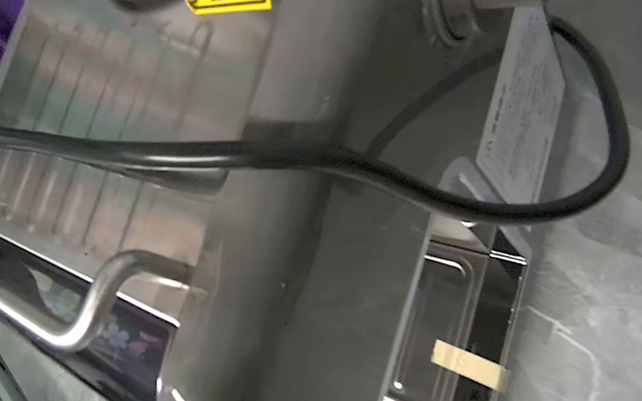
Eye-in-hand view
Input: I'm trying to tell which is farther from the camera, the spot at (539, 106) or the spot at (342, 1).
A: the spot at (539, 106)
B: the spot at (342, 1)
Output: A
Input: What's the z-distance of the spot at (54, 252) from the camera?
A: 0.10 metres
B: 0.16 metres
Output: B
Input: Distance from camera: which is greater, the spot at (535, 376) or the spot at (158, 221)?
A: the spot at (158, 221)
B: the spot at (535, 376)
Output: B
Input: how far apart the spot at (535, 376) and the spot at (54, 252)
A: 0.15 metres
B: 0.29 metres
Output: B
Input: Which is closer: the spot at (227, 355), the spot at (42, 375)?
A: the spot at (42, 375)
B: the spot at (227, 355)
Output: B
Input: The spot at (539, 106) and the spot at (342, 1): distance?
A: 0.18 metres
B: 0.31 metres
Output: A
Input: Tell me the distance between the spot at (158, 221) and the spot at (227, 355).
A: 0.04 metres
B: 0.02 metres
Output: A
